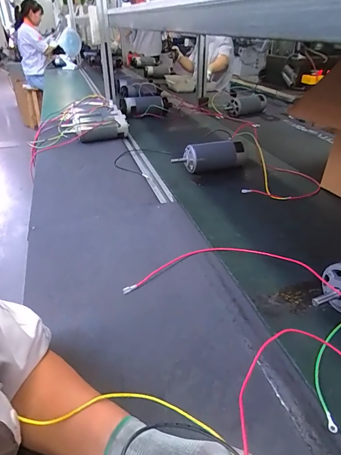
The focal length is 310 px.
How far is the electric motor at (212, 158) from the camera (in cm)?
94.2
